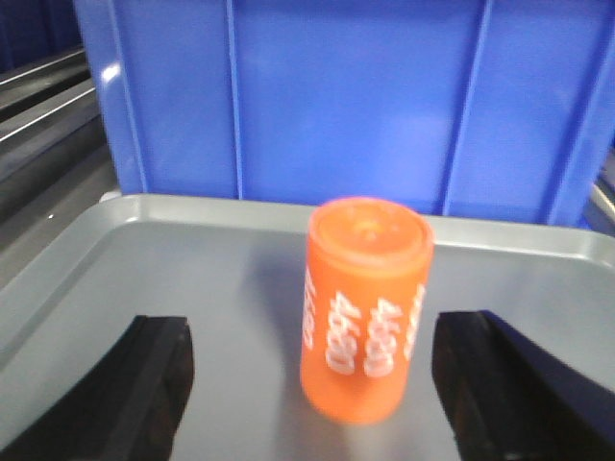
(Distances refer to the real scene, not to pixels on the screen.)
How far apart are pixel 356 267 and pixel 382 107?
165 millimetres

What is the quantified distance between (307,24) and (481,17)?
0.095m

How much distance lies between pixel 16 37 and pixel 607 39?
66.5 centimetres

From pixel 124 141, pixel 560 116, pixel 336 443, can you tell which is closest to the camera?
pixel 336 443

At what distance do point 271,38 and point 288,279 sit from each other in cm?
14.1

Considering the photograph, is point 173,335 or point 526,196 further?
point 526,196

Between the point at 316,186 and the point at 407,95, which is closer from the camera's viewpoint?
the point at 407,95

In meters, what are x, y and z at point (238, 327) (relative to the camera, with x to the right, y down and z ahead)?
(-0.035, 0.058, 0.245)

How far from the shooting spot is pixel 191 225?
328 millimetres

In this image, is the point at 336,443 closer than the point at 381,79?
Yes

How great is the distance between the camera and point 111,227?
0.319 meters

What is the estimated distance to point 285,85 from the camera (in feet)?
0.968

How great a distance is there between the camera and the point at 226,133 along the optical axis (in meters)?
0.314

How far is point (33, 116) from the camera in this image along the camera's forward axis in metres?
0.481

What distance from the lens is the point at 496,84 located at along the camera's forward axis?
27.8 cm

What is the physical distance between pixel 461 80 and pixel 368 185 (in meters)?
0.089

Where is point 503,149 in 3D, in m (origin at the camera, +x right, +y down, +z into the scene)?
(0.122, -0.041, 0.299)

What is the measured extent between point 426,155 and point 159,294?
186 mm

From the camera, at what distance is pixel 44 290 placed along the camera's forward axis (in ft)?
0.845

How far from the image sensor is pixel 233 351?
0.231 metres

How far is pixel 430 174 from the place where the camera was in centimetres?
31.6

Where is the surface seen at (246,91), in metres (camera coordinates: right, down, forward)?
(-0.038, -0.077, 0.299)

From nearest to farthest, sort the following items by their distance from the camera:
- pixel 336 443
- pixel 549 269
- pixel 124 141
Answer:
pixel 336 443 < pixel 549 269 < pixel 124 141
